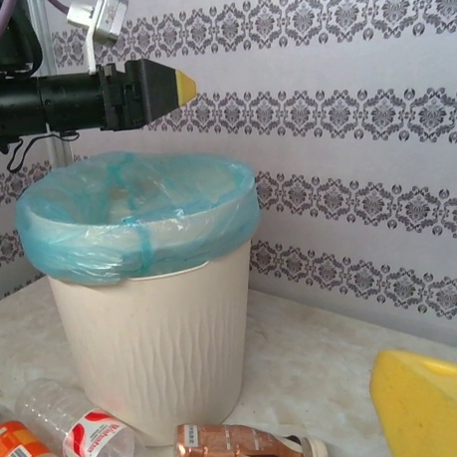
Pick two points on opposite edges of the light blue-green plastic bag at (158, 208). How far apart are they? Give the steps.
True size ≈ 24.5 cm
Opposite edges: (20, 235), (255, 190)
Apparent size = √((255 − 20)² + (235 − 190)²) = 239 px
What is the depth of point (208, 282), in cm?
38.8
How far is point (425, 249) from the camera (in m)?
0.579
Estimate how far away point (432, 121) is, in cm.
52.0
